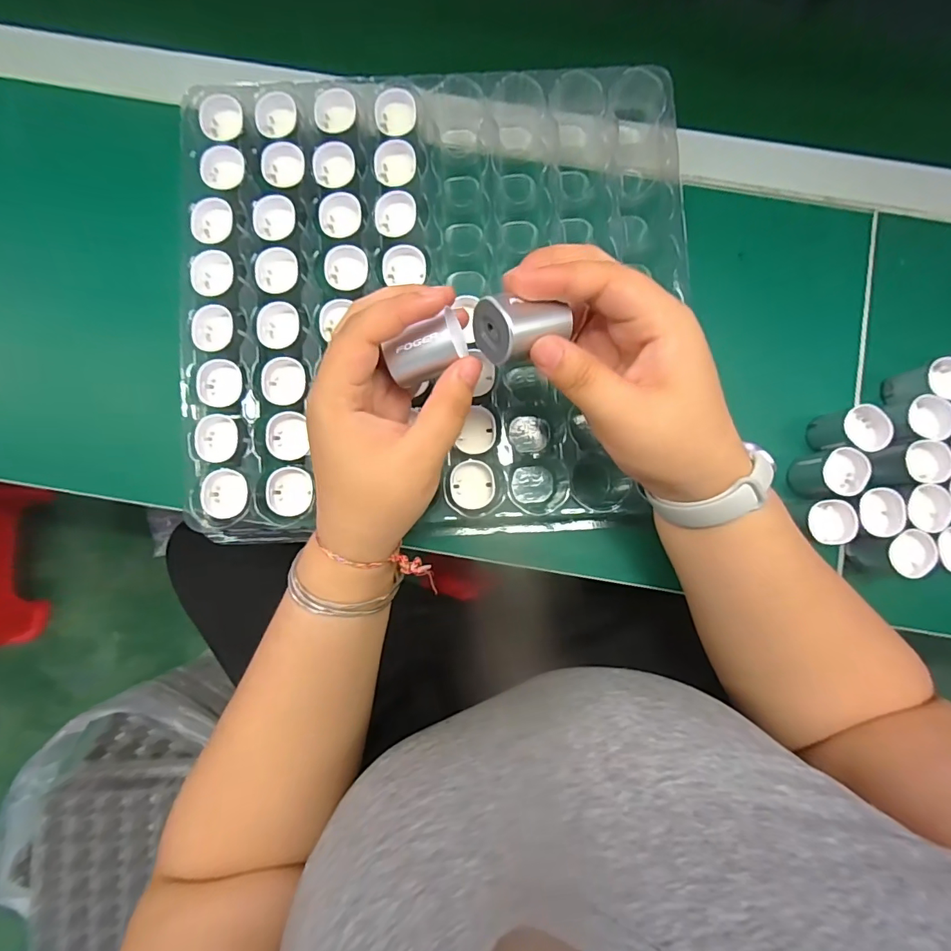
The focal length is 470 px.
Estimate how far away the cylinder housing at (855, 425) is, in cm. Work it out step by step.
Edges: (807, 426), (894, 430)
Physical span ≈ 5.9 cm
Span in the image = √((894 - 807)² + (430 - 426)²) = 87 px
Distance = focal length · physical span / span in the image = 470 · 5.9 / 87 = 31.9 cm
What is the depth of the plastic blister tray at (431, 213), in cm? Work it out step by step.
Edges: (182, 295), (687, 295)
Physical span ≈ 34.6 cm
Span in the image = 687 - 182 = 505 px
Distance = focal length · physical span / span in the image = 470 · 34.6 / 505 = 32.2 cm
